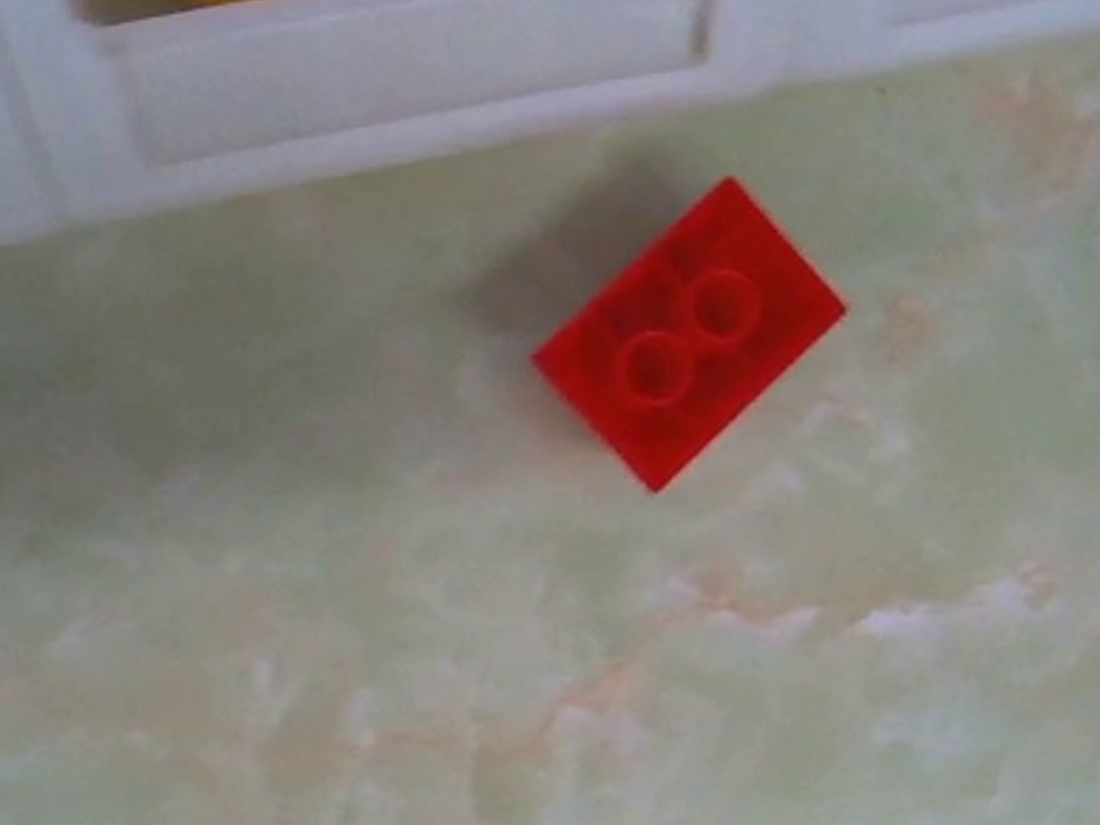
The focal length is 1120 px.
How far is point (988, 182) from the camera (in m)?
0.219
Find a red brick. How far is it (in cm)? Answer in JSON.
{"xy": [690, 333], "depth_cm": 19.3}
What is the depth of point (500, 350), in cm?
21.1
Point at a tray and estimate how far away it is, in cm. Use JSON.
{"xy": [364, 72], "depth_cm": 16.8}
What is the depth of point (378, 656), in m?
0.210
